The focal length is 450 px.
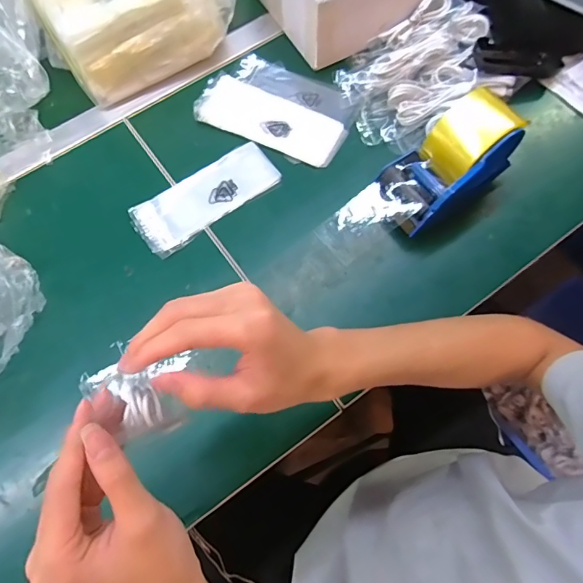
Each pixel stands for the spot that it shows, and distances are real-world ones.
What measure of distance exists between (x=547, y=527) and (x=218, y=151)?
0.489 meters

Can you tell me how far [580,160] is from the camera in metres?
0.542

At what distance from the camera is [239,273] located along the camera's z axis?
0.496 m

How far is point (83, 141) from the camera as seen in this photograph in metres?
0.565

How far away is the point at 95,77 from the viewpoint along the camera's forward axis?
0.539m

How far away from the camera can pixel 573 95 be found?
567 millimetres

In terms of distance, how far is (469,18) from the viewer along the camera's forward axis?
567mm

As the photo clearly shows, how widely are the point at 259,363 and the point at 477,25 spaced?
54.4 centimetres

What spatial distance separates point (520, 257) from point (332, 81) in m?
0.320

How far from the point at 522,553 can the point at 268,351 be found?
0.661 feet

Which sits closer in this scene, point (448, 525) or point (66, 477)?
point (66, 477)

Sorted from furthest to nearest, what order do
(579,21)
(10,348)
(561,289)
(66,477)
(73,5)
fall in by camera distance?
(561,289)
(579,21)
(73,5)
(10,348)
(66,477)

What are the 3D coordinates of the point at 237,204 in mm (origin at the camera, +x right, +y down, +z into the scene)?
(-63, -102, 528)

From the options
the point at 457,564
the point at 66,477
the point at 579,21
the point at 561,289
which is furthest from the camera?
the point at 561,289

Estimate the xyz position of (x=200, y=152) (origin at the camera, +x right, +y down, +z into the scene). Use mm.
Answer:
(-113, -171, 556)

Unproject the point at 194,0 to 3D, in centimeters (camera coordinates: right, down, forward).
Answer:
(-11.2, -33.6, 51.9)

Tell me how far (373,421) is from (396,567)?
0.648 m

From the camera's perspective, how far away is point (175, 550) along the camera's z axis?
0.863 ft

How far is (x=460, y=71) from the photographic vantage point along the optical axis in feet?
1.824

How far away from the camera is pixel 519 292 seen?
4.348 feet

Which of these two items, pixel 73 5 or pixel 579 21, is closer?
pixel 73 5

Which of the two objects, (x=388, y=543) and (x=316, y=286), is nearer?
(x=388, y=543)

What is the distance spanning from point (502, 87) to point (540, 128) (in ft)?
0.226
